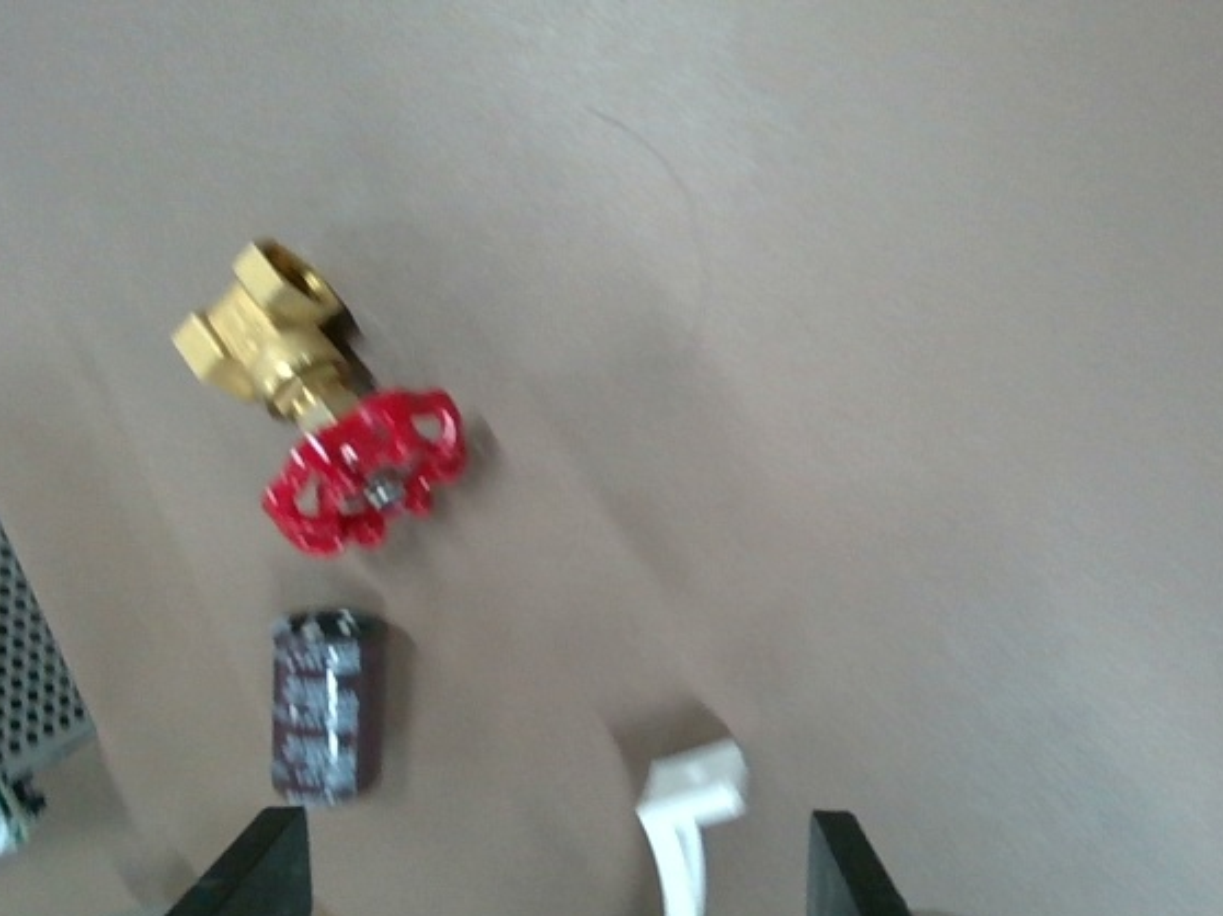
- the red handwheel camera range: 19 centimetres.
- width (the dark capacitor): 3 centimetres.
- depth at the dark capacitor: 22 centimetres.
